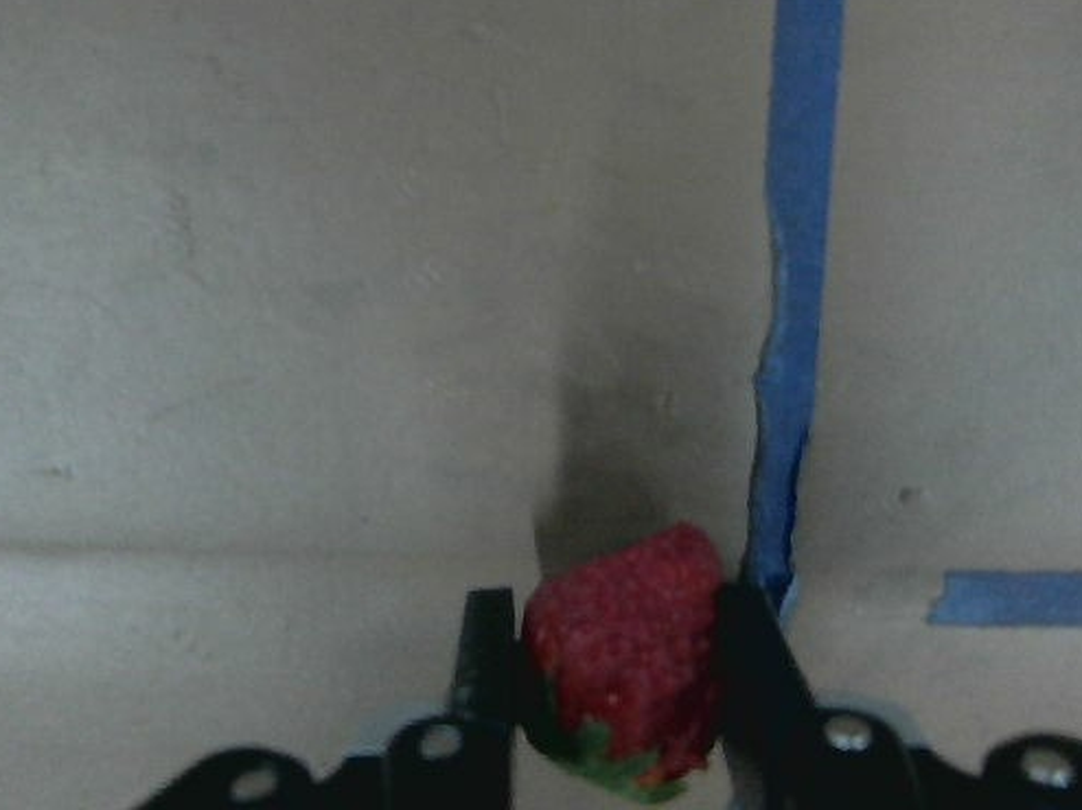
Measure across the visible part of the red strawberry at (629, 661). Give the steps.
Physical size ~ 2.4 cm
Opposite edges: (532, 659), (712, 663)
Apparent size = sqrt((712 - 532)**2 + (663 - 659)**2) = 180 px
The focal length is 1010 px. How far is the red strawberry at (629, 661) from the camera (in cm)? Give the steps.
Depth = focal length * physical size / apparent size = 1010 * 2.4 / 180 = 13.5 cm
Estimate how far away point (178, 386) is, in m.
0.160
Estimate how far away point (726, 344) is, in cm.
15.9
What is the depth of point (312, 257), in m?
0.156
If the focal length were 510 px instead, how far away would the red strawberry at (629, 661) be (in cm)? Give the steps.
Depth = focal length * physical size / apparent size = 510 * 2.4 / 180 = 6.8 cm
